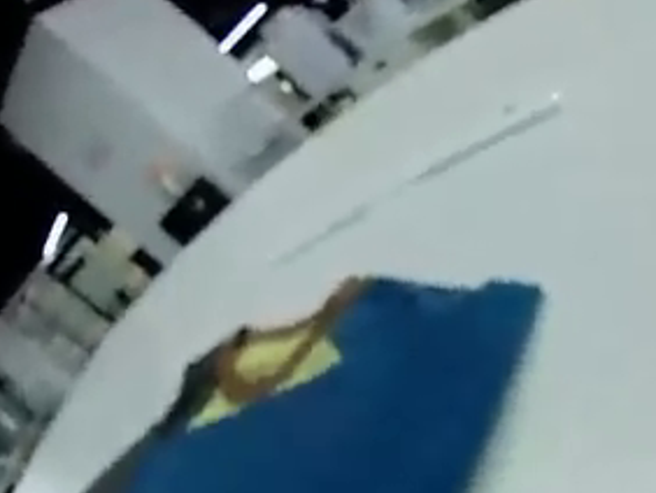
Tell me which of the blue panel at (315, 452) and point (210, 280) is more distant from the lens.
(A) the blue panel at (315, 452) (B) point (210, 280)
(B) point (210, 280)
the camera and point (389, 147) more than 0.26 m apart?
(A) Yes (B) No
(A) Yes
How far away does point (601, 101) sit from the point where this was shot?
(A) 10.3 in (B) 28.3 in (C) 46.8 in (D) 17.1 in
(A) 10.3 in
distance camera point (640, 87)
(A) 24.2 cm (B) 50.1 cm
(A) 24.2 cm
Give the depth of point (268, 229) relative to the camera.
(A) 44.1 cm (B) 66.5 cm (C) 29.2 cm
(B) 66.5 cm
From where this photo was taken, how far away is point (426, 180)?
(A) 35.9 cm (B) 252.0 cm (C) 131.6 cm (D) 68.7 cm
(A) 35.9 cm
